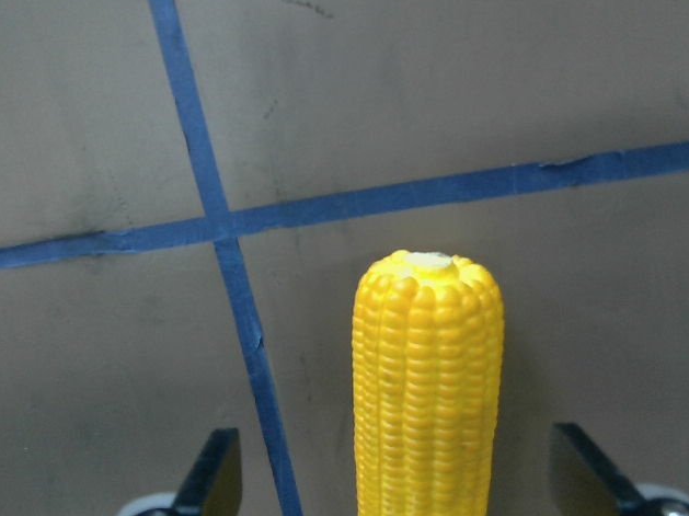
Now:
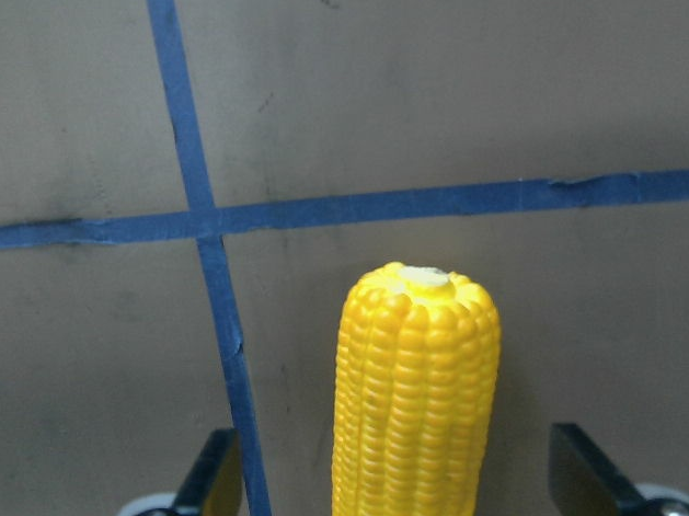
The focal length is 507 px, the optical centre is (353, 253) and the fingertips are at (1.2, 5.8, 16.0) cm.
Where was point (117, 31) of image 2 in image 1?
[129, 53]
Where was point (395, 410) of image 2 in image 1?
[409, 385]
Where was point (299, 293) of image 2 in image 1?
[313, 286]
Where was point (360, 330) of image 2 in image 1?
[373, 313]
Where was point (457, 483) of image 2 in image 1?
[472, 451]
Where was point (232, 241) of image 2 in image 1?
[247, 242]
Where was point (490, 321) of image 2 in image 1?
[492, 297]
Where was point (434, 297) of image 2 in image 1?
[439, 278]
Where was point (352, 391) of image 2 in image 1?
[368, 372]
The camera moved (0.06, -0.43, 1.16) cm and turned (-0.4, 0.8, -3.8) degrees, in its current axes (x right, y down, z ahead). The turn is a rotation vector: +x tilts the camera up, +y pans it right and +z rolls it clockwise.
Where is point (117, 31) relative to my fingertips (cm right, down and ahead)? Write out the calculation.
In image 1: (129, 53)
Lens distortion: small
Corrected for the turn = (129, 53) rotated by (0.4, -0.8, 3.8) degrees = (134, 33)
Parallax in x = 134 − 117 = 17 px
Pixels from centre = 134 − 353 = -219 px
Depth = (focal length × move right − pixels from centre × move ahead) / parallax = (507 × 0.06 − (-219) × 1.16) / 17 = (30.42 − (-254.04)) / 17 = 284.46 / 17 = 16.7 cm
Right of the camera = (x − centre x) × depth / focal length = (117 − 353) × 16.7 / 507 = -7.8 cm
Down from the camera = (y − centre y) × depth / focal length = (31 − 253) × 16.7 / 507 = -7.3 cm
From the fingertips = (right, down, depth) − fingertips = (-7.8, -7.3, 16.7) − (1.2, 5.8, 16.0) = (-9.0, -13.1, 0.7) cm
Is that point where the fingertips would close? no
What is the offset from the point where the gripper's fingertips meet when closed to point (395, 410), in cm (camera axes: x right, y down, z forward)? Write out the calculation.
In image 1: (409, 385)
Lens distortion: small
Corrected for the turn = (409, 385) rotated by (0.4, -0.8, 3.8) degrees = (393, 384)
Parallax in y = 384 − 410 = -26 px
Pixels from centre = 384 − 253 = 131 px
Depth = (focal length × move down − pixels from centre × move ahead) / parallax = (507 × (-0.43) − 131 × 1.16) / (-26) = (-218.01 − 151.96) / (-26) = -369.97 / (-26) = 14.2 cm
Right of the camera = (x − centre x) × depth / focal length = (395 − 353) × 14.2 / 507 = 1.2 cm
Down from the camera = (y − centre y) × depth / focal length = (410 − 253) × 14.2 / 507 = 4.4 cm
From the fingertips = (right, down, depth) − fingertips = (1.2, 4.4, 14.2) − (1.2, 5.8, 16.0) = (0.0, -1.4, -1.8) cm
Is that point where the fingertips would close? maybe
